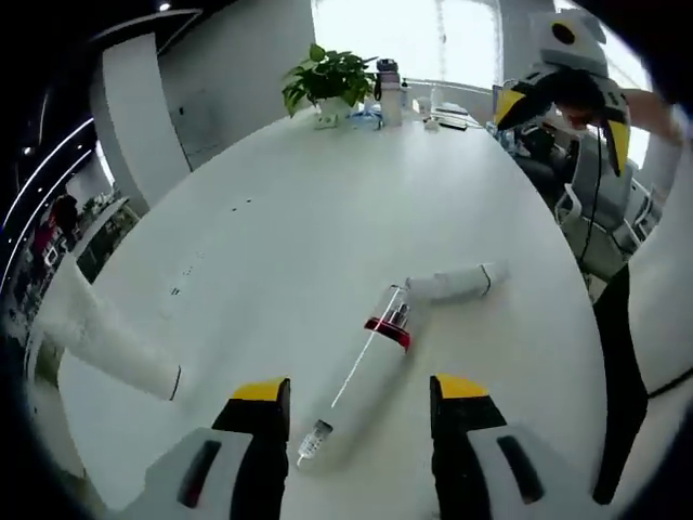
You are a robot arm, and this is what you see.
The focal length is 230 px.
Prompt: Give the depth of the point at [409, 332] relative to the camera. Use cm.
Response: Its depth is about 20.5 centimeters.

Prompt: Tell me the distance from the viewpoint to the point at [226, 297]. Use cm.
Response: Around 25.5 centimeters.

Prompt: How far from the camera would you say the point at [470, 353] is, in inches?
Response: Estimated at 7.1 inches.

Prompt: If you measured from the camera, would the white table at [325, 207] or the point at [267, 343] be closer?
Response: The point at [267, 343] is closest.

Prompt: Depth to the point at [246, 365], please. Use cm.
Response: The depth is 19.6 centimeters.

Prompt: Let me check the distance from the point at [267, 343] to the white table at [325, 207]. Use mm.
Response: They're about 231 millimeters apart.

